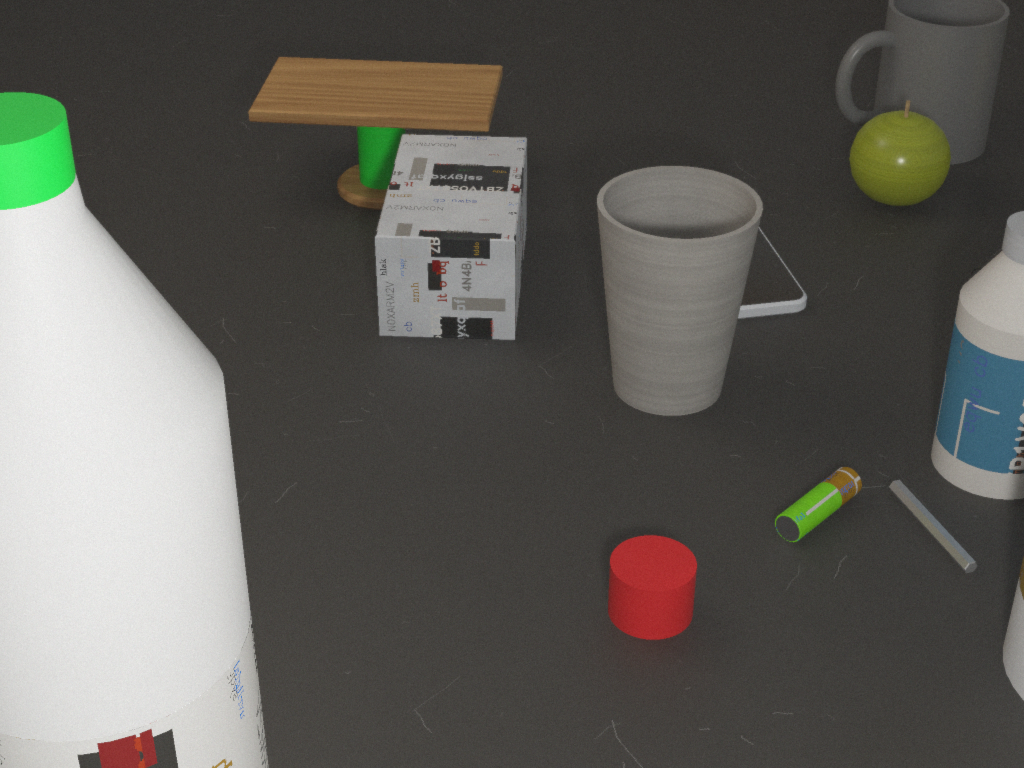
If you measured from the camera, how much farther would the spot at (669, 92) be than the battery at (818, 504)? That's about 41.9cm.
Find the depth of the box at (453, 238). Roughly 84.6cm.
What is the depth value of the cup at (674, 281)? The cup at (674, 281) sits about 76.6cm away.
